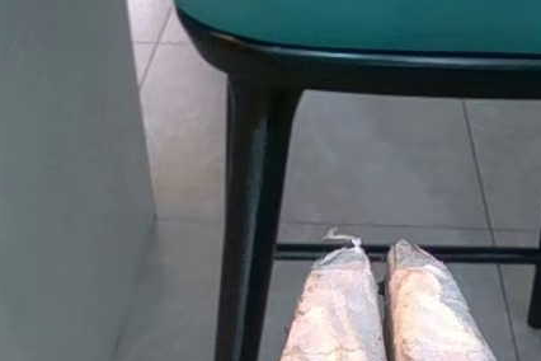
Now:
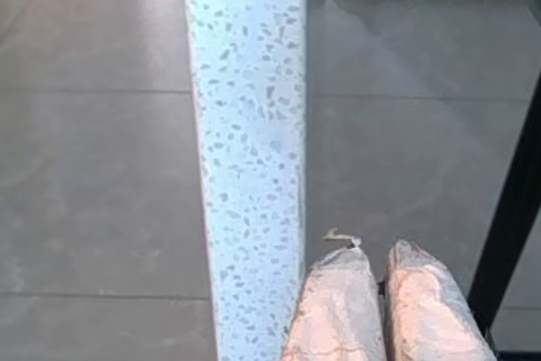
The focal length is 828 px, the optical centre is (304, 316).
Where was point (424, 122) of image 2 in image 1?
hidden
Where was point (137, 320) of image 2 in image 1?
out of view
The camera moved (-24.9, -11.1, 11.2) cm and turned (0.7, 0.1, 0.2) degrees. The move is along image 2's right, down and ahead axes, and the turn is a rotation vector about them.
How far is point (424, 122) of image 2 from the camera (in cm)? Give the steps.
In image 1: hidden, so can't triangulate
Depth by eye ≈ 150.6 cm
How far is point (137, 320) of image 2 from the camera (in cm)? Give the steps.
In image 1: out of view, so can't triangulate
Depth by eye ≈ 110.0 cm
